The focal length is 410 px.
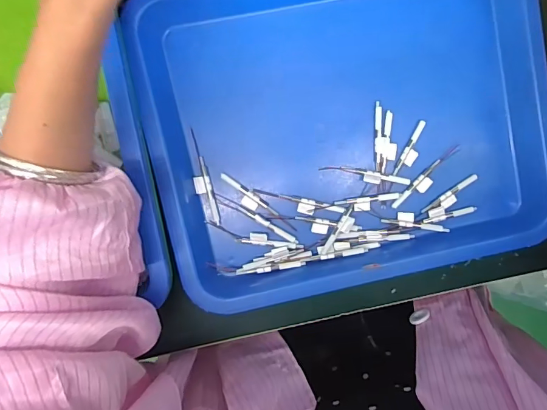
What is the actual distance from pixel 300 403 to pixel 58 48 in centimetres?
27.1

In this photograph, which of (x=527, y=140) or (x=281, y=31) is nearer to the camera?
(x=527, y=140)

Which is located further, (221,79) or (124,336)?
(221,79)

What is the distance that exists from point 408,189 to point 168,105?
0.217 m

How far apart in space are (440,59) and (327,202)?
0.548 ft

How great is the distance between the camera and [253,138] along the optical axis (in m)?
0.382

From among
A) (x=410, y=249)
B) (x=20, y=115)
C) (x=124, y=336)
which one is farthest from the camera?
(x=410, y=249)

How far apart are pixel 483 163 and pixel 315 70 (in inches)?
7.02

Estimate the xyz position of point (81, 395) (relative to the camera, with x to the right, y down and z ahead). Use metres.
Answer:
(-0.106, 0.107, 0.247)

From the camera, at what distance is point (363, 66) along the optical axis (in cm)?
37.7

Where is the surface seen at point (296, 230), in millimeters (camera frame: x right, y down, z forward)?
(22, 23, 365)

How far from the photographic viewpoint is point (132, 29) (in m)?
0.329

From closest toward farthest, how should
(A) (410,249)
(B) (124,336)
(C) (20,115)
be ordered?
1. (C) (20,115)
2. (B) (124,336)
3. (A) (410,249)

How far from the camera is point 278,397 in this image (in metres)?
0.309

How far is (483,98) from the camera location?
357mm

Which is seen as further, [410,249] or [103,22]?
[410,249]

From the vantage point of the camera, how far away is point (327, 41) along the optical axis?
0.382 m

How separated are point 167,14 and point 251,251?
0.677 ft

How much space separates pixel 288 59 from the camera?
386 millimetres

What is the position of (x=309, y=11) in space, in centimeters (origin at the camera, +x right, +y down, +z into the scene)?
(3.4, -17.6, 37.6)

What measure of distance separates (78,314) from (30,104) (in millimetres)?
119

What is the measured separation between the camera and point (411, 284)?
37.0 centimetres

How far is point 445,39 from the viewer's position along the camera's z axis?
0.358 m
